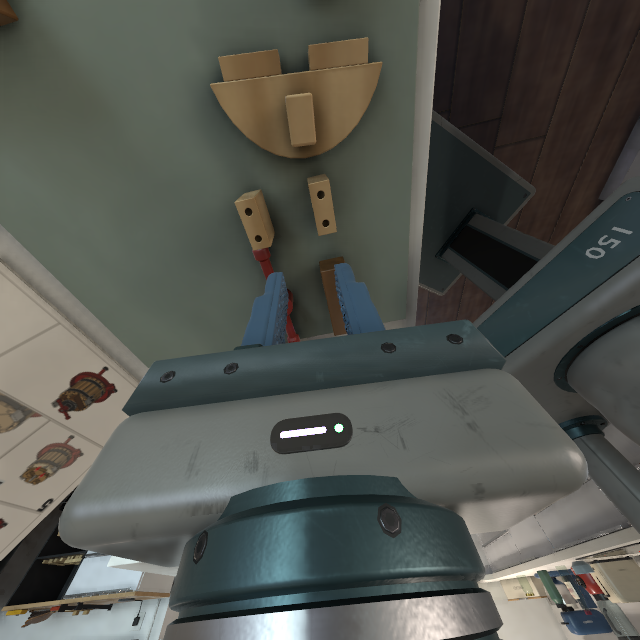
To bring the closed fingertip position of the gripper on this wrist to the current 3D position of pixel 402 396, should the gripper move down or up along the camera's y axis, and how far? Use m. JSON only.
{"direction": "down", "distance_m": 0.047}

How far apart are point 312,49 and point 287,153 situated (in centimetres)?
6.4

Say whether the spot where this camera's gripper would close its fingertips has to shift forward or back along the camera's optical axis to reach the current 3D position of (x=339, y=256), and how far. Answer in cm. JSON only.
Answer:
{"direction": "forward", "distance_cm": 11.6}

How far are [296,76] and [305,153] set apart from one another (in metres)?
0.047

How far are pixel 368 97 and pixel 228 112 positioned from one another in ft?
0.366

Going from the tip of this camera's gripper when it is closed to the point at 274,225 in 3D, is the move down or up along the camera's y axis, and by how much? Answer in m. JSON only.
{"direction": "up", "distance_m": 0.076}

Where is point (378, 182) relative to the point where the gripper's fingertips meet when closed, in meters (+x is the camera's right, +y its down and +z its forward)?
(0.066, -0.111, 0.071)

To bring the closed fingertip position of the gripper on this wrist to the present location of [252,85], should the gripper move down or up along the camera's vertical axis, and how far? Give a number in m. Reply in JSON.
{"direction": "up", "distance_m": 0.150}

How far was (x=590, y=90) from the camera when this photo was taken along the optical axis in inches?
30.34

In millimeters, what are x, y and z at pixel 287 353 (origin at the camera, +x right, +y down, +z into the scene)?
(-11, 11, 75)

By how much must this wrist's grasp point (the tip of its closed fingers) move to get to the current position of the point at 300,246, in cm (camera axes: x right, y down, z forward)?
(-1.6, -5.8, 10.6)

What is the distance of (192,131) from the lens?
19.9 centimetres

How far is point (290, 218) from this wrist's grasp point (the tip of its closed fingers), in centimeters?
12.2

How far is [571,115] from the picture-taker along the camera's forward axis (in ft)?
2.652

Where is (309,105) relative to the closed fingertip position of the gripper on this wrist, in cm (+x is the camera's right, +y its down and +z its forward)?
(-0.1, -13.0, 0.7)

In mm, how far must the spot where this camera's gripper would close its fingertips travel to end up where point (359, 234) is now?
134

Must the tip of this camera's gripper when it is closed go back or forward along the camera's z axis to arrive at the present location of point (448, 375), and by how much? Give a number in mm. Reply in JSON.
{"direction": "back", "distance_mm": 100}

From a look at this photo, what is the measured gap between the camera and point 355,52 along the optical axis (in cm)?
16.6

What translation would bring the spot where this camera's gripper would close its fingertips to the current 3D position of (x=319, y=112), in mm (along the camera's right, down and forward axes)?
(6, -140, 24)

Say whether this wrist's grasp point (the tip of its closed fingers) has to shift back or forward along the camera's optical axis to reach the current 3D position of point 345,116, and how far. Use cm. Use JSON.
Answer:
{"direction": "forward", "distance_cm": 2.6}
